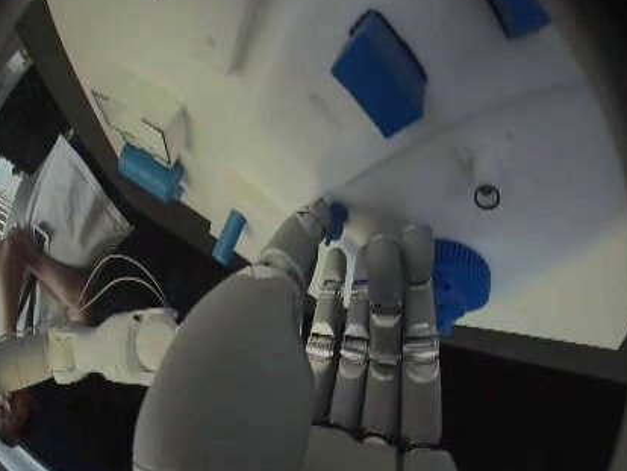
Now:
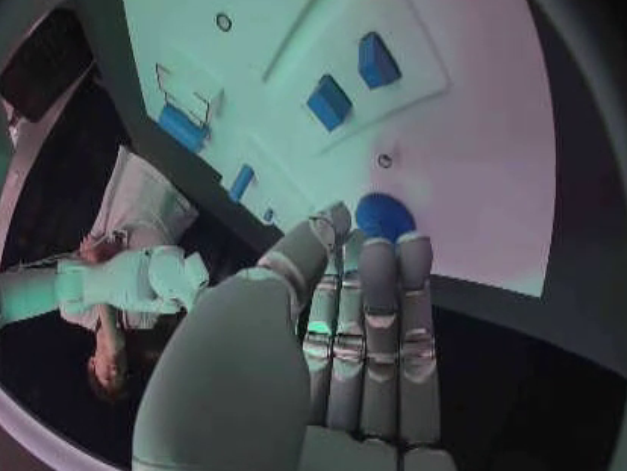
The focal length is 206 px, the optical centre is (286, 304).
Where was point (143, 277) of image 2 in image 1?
[131, 347]
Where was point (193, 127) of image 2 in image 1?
[160, 169]
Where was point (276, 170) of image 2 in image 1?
[275, 214]
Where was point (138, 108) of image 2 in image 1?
[112, 152]
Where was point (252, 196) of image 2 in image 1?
[248, 245]
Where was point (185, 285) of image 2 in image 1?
hidden
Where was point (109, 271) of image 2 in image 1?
[99, 338]
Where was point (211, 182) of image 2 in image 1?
[198, 230]
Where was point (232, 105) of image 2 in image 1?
[201, 127]
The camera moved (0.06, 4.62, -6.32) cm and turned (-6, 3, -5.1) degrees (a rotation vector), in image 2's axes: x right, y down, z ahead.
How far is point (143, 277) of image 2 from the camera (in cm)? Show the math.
In image 1: (131, 347)
Lens distortion: too large to triangulate
Depth by eye ≈ 34.9 cm
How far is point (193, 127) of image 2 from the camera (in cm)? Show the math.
In image 1: (160, 169)
Lens distortion: too large to triangulate
Depth by eye ≈ 19.4 cm
